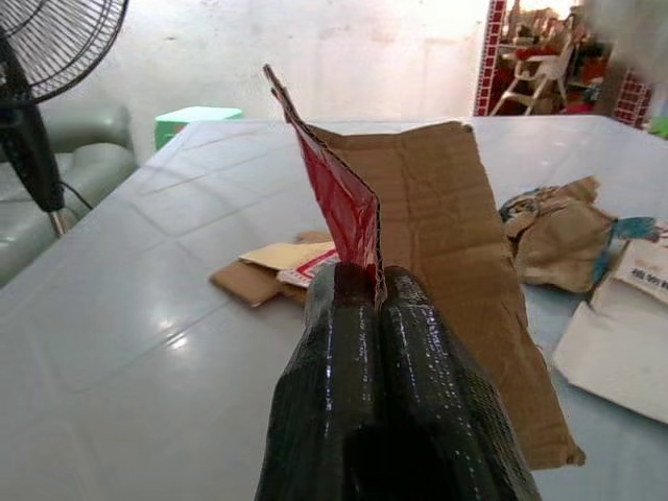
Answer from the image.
Is point column 212, row 334 farther from the camera than point column 22, row 89?
no
What distance separates point column 193, row 147 from the camera? Use a full sentence.
Looking through the camera, point column 193, row 147 is about 23.9 in away.
Estimate depth: point column 459, row 169. Use a full sentence.
The distance from the camera to point column 459, row 169 is 6.0 in.
Nearer to camera: point column 582, row 316, or point column 265, row 217? Use a full sentence.
Of the two, point column 582, row 316 and point column 265, row 217, the one nearest the camera is point column 582, row 316.
What's the camera depth reading for point column 626, row 411? Use a full sentence.
Point column 626, row 411 lies at roughly 7.5 in from the camera.
How much is the distance from point column 193, row 147 to point column 212, row 334? Use a full sentence.
Going straight from point column 193, row 147 to point column 212, row 334 covers 17.1 in.
Distance from point column 582, row 316 to point column 459, row 169? Use a full sentence.
From point column 459, row 169 to point column 582, row 316 it is 6.0 in.
